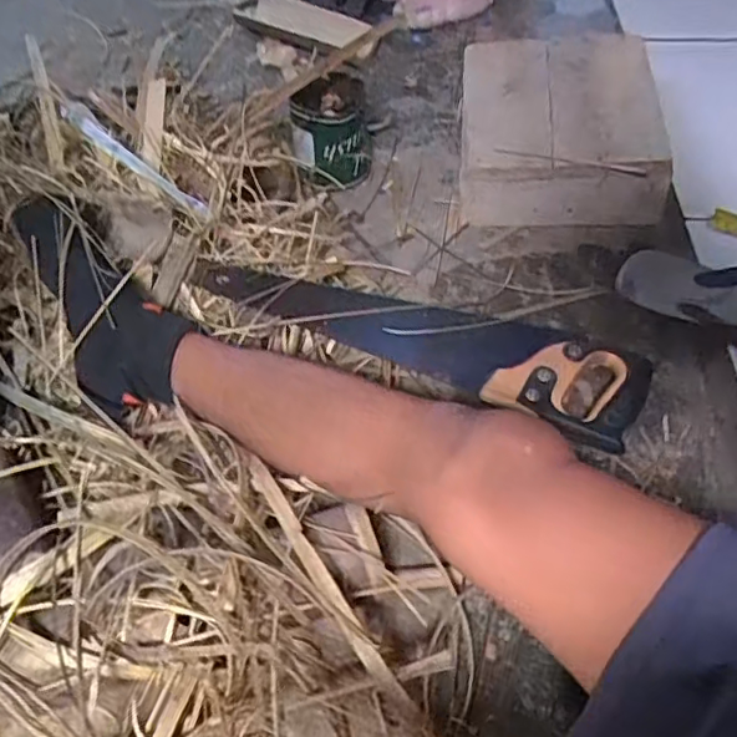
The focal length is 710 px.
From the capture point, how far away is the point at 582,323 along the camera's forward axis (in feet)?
2.414

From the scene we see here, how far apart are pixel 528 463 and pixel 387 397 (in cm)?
13.8

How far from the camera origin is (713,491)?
63.1cm

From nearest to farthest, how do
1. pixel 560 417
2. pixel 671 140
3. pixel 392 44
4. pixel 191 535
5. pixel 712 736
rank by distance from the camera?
1. pixel 712 736
2. pixel 191 535
3. pixel 560 417
4. pixel 671 140
5. pixel 392 44

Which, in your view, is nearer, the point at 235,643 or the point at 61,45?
the point at 235,643

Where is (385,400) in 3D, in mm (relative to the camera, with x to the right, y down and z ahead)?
(13, 25, 568)

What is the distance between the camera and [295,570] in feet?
1.719

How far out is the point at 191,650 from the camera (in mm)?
511

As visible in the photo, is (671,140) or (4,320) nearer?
(4,320)

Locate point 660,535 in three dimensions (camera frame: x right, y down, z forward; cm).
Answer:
(18.4, 10.5, 44.8)

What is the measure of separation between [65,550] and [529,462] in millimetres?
352

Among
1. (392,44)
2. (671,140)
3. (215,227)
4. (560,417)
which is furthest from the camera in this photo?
(392,44)

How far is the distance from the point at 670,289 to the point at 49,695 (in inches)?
25.61

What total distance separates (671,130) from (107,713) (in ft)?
2.774

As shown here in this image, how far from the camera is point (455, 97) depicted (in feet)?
3.368

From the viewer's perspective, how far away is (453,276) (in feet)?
2.663

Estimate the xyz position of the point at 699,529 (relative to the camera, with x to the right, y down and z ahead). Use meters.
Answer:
(0.209, 0.102, 0.450)

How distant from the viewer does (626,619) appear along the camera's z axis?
444mm

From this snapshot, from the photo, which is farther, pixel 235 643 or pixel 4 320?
pixel 4 320

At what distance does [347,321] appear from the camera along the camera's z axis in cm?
70.7

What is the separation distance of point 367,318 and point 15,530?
1.183ft

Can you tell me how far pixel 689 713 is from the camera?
40.7cm

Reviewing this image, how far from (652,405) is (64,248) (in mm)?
595
